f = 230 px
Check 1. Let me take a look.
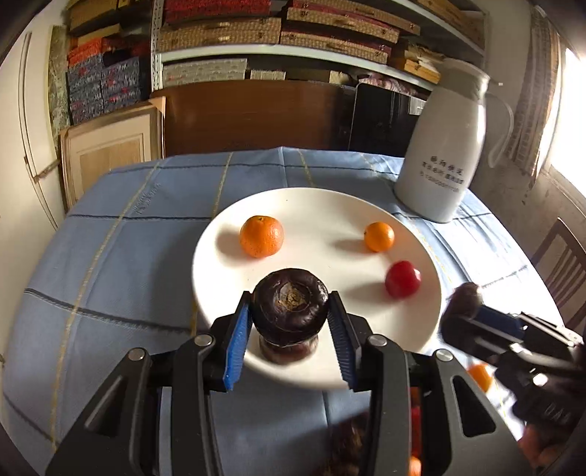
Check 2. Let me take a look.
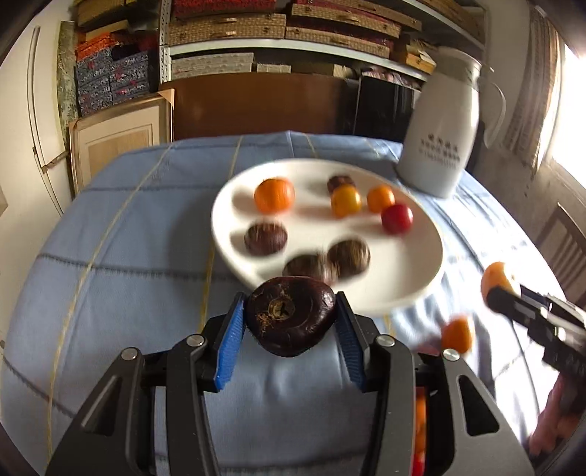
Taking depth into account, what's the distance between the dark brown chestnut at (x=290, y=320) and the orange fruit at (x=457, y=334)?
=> Roughly 15.5 centimeters in a straight line.
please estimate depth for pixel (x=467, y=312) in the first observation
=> Its depth is about 9.9 centimeters.
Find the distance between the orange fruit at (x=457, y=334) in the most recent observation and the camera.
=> It's about 14.4 centimeters away.
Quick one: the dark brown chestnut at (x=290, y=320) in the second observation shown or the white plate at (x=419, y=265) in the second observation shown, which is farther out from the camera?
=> the white plate
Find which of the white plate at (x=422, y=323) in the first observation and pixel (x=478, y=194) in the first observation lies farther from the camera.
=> Pixel (x=478, y=194) in the first observation is deeper.
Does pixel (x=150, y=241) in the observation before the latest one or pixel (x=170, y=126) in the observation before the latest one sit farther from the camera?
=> It would be pixel (x=170, y=126) in the observation before the latest one.
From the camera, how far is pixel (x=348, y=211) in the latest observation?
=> Its depth is about 26.0 centimeters.
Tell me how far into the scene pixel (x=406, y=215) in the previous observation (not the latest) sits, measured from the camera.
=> That's 36.0 centimeters.
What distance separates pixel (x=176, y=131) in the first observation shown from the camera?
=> 85.2 centimeters, roughly.
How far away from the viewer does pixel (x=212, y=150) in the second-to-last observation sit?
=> 94.9 centimeters from the camera.
